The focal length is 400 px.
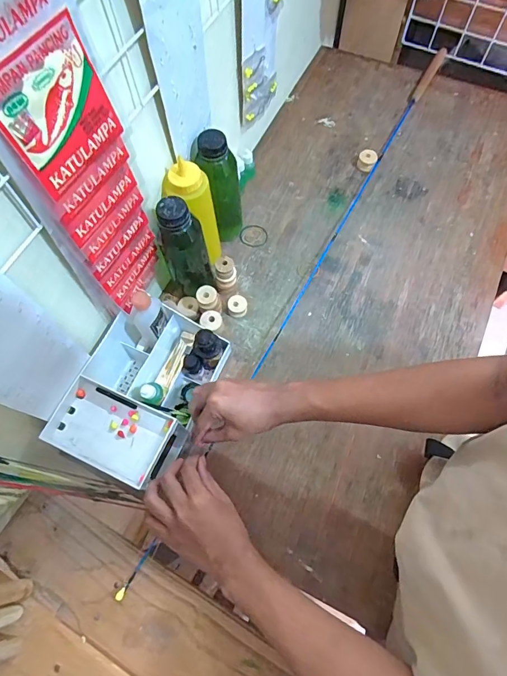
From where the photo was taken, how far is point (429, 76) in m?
0.862

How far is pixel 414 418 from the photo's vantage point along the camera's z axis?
402mm

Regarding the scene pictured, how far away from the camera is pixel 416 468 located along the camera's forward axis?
0.548 m

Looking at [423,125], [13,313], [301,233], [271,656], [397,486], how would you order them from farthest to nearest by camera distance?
1. [423,125]
2. [301,233]
3. [397,486]
4. [271,656]
5. [13,313]

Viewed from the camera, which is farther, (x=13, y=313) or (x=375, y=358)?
(x=375, y=358)

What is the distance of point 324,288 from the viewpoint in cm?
67.3

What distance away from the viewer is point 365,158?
0.757 metres

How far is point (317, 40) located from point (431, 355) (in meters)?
0.725

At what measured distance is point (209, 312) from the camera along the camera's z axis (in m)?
0.610

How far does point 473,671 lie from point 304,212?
65.1 cm

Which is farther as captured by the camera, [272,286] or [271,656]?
[272,286]

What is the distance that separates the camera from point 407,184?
0.753 meters

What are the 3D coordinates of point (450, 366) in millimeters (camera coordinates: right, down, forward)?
(195, 28, 398)

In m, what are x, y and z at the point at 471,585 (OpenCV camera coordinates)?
(0.156, 0.177, 0.288)

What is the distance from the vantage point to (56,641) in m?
0.419

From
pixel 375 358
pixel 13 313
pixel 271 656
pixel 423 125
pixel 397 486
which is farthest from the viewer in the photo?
pixel 423 125

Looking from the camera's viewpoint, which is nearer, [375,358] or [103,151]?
[103,151]

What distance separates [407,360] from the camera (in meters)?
0.621

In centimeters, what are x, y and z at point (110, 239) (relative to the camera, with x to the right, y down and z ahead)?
(-15.6, -10.8, 44.1)

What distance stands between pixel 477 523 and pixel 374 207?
566 millimetres

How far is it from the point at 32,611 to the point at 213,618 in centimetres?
19.3

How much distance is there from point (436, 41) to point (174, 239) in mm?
836

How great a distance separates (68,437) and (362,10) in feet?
3.205
